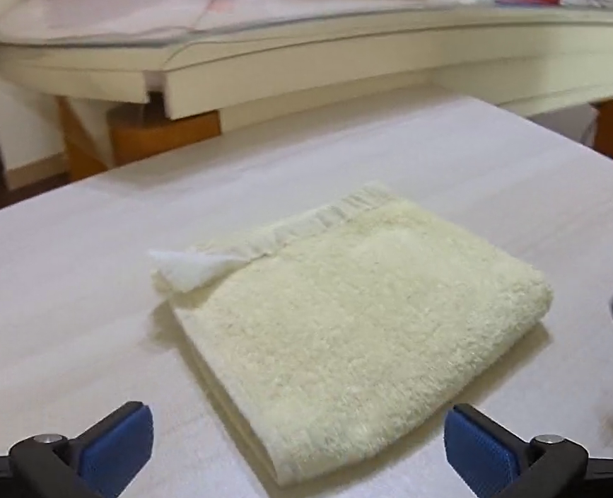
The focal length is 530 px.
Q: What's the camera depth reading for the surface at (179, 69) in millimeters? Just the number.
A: 373
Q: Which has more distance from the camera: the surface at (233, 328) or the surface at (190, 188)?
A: surface at (190, 188)
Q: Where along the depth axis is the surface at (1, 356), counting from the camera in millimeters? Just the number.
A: 228
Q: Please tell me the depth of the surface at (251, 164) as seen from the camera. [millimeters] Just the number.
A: 387
